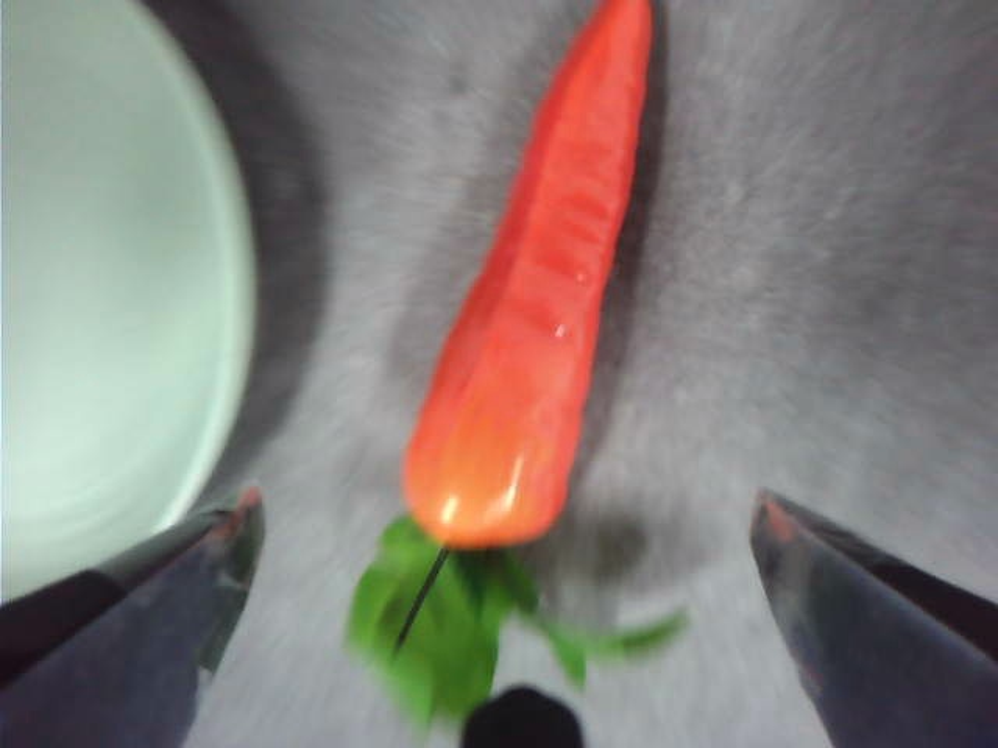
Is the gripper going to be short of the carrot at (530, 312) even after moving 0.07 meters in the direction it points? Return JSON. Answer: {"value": false}
